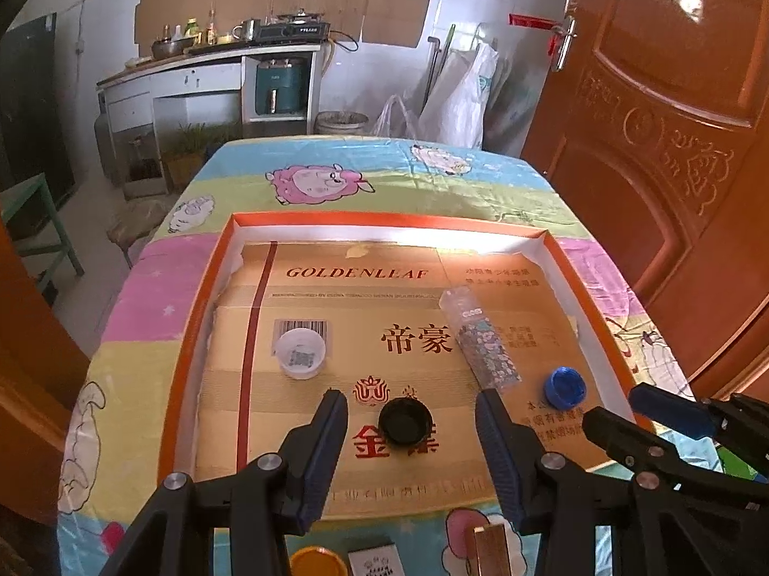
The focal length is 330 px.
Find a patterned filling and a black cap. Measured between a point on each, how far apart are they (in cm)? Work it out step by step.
Patterned filling: at (485, 342), depth ≈ 21.0 cm
Black cap: at (405, 423), depth ≈ 17.8 cm
Gap in the image plane ≈ 6.6 cm
Depth gap = 21.0 - 17.8 = 3.2 cm
Distance = √(gap in the image plane² + depth gap²) = √(6.6² + 3.2²) = 7.3 cm
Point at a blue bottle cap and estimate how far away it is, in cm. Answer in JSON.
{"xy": [564, 386], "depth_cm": 21.2}
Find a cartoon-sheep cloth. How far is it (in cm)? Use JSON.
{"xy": [309, 186], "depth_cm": 35.4}
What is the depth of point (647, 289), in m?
0.551
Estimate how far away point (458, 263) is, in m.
0.295
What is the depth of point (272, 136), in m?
1.378
